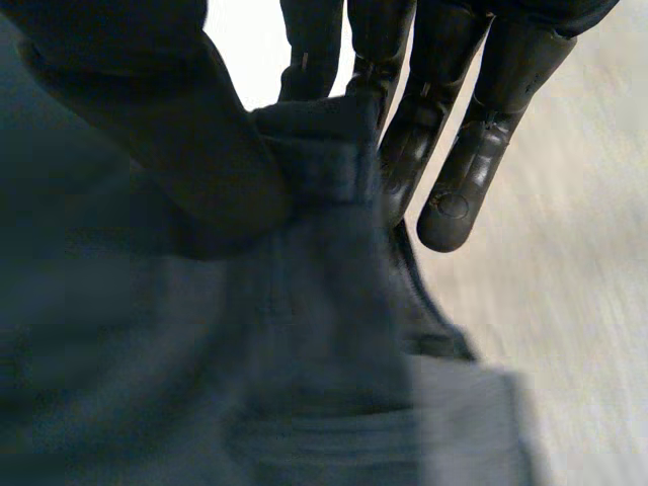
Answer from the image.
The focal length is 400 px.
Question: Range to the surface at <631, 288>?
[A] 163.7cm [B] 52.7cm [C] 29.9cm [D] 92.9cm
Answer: [B] 52.7cm

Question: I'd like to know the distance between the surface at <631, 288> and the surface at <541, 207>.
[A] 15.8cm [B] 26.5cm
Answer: [A] 15.8cm

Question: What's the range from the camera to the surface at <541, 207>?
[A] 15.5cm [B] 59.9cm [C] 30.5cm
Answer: [B] 59.9cm

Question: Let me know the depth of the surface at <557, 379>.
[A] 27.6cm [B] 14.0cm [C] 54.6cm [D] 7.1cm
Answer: [C] 54.6cm

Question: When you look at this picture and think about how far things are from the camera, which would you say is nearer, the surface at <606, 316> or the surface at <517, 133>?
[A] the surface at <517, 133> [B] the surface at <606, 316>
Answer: [B] the surface at <606, 316>

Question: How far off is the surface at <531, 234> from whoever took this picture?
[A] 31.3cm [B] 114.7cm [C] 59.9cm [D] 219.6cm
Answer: [C] 59.9cm

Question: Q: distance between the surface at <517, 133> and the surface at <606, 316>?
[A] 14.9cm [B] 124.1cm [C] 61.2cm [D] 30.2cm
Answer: [D] 30.2cm

